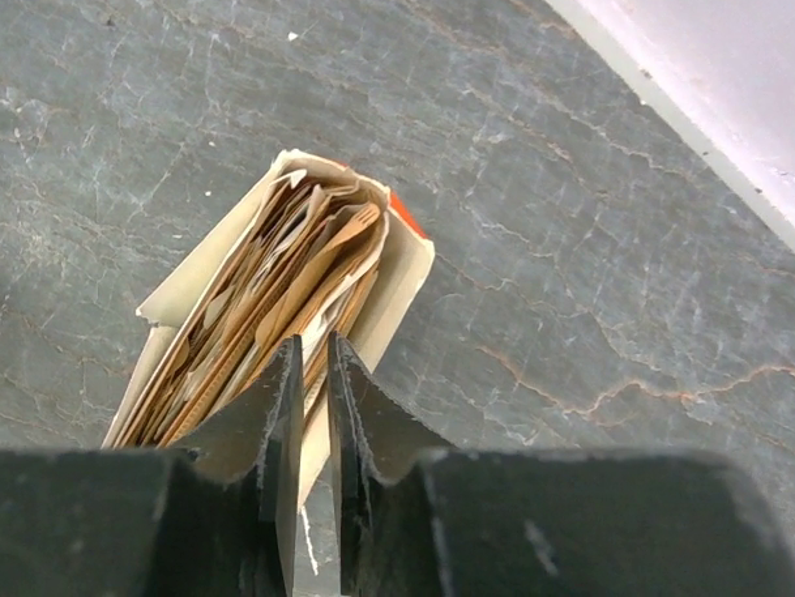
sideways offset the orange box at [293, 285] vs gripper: About 7 millimeters left.
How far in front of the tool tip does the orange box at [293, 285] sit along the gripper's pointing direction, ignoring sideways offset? It's 27 millimeters.
